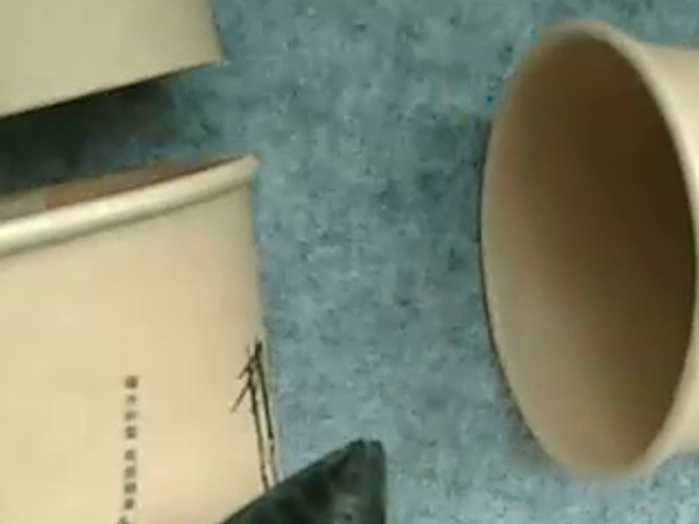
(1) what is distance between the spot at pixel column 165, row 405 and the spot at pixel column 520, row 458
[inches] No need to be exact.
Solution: About 4 inches.
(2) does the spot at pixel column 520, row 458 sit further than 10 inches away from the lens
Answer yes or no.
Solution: no
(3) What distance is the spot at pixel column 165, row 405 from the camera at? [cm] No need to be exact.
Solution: I'd estimate 13 centimetres.
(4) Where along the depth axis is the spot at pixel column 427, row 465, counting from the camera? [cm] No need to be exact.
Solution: Maybe 21 centimetres.
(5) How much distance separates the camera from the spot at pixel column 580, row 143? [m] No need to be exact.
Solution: It's 0.19 metres away.
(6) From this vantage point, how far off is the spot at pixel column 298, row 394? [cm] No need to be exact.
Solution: Somewhere near 21 centimetres.
